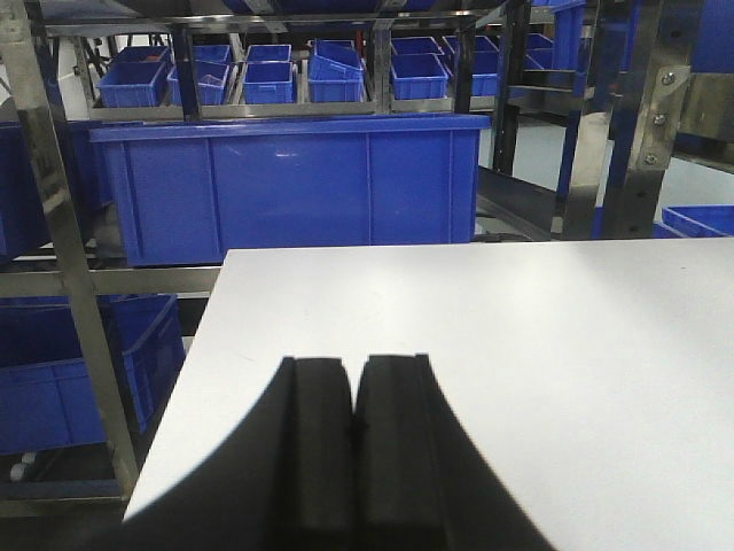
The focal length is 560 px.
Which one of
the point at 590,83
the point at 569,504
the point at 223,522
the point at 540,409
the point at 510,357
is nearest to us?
the point at 223,522

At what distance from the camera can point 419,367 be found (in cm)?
10.6

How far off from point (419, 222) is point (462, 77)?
0.746 meters

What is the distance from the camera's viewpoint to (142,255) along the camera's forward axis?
0.715 m

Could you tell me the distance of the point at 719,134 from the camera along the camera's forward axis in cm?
62.7

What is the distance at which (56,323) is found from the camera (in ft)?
4.256

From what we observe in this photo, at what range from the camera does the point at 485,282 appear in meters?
0.562

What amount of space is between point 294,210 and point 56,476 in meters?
0.766

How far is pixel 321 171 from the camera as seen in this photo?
68.4 centimetres

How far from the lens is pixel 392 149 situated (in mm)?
678

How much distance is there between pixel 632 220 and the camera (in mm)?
762

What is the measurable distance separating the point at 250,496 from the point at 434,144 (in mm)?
636

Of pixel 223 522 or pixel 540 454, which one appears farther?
pixel 540 454

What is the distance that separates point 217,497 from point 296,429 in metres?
0.022

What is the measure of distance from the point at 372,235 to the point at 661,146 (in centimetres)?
37.7

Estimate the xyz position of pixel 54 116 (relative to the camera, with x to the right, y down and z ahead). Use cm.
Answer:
(-34.6, -15.5, 66.2)

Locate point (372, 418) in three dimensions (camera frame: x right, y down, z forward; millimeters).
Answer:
(3, 27, 91)

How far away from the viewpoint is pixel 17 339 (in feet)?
4.207

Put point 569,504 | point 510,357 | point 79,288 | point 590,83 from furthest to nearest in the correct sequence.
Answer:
point 79,288, point 590,83, point 510,357, point 569,504

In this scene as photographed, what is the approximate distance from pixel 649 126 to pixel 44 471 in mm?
1138

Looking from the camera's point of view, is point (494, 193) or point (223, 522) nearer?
point (223, 522)

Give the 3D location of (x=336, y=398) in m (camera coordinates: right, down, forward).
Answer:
(-0.003, 0.026, 0.098)
